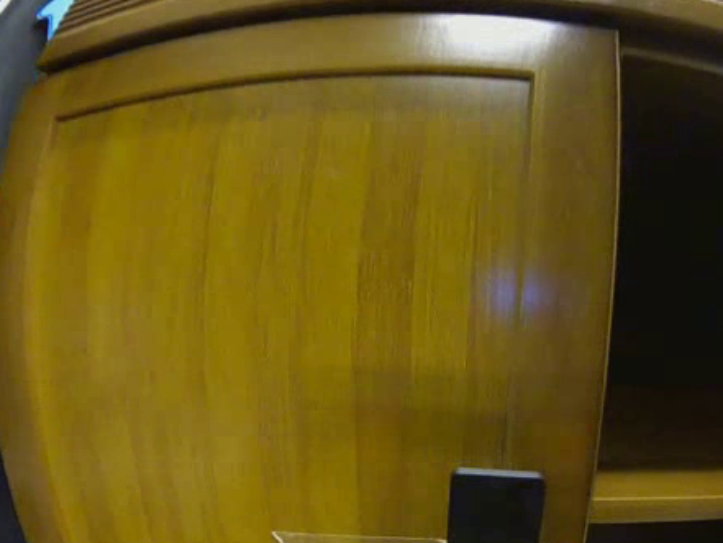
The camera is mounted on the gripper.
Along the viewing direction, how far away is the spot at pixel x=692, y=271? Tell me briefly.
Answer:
About 446 mm from the camera.
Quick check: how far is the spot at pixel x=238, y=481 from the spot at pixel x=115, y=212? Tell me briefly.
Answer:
Straight line: 128 mm.
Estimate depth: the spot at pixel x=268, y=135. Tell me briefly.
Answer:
The spot at pixel x=268, y=135 sits about 186 mm away.
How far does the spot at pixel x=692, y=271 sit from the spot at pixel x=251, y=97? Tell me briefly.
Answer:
Close to 452 mm.
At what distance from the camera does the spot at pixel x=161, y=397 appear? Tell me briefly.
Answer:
That's 189 mm.
